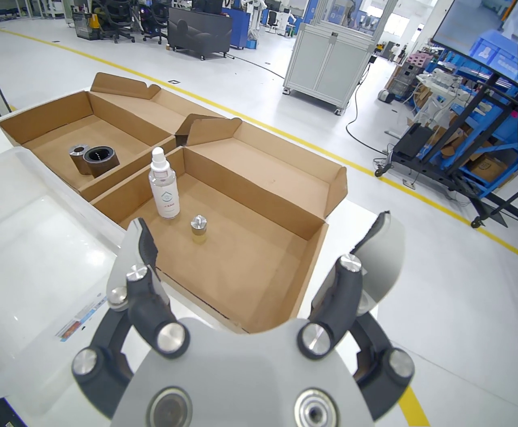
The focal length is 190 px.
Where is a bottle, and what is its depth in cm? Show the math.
Position in the image: (164, 190)
Edges: (150, 185), (176, 180)
Size in the image = √((176 − 150)² + (185 − 180)²) = 26 px
Physical size ≈ 3.9 cm
Depth = focal length × physical size ÷ size in the image = 190 × 3.9 ÷ 26 = 28.5 cm
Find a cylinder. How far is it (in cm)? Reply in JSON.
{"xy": [77, 158], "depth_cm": 35.7}
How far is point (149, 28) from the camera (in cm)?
323.1
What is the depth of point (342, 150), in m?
1.83
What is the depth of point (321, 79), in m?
2.17
